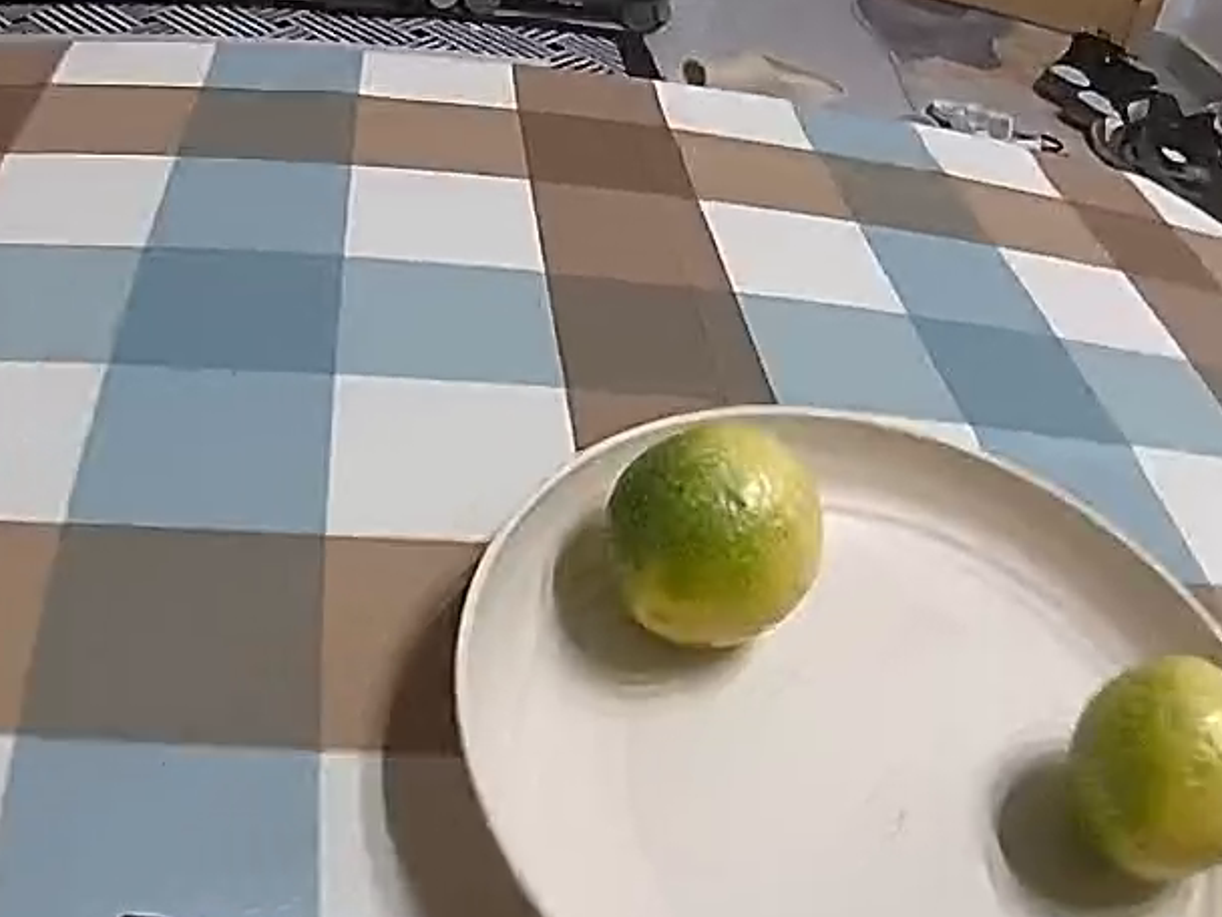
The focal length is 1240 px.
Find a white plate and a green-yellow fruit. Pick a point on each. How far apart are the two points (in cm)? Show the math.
White plate: pixel (808, 845), depth ≈ 25.3 cm
Green-yellow fruit: pixel (720, 527), depth ≈ 25.7 cm
Offset across the image ≈ 6.9 cm
Depth offset = 25.7 - 25.3 = 0.4 cm
Total distance = √(offset across the image² + depth offset²) = √(6.9² + 0.4²) = 6.9 cm
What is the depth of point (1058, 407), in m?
0.404
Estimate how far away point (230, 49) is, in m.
0.480
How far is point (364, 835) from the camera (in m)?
0.238
